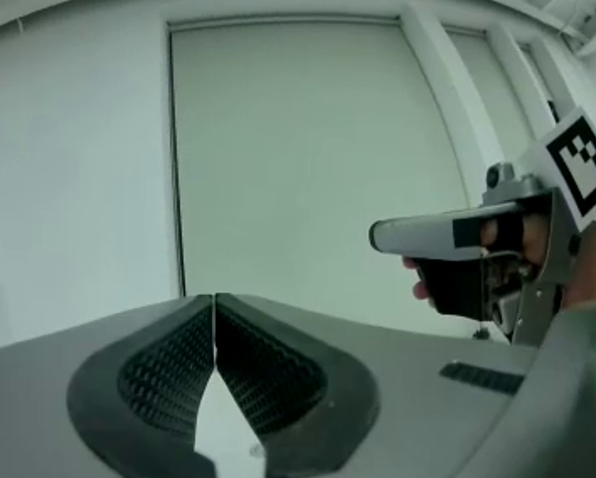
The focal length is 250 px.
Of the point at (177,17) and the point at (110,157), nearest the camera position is the point at (110,157).
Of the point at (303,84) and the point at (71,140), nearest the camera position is the point at (71,140).
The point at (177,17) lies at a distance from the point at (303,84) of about 86 cm.
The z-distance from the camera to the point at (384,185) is 130 cm.
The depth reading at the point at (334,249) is 120 cm.
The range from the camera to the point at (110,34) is 79 cm.
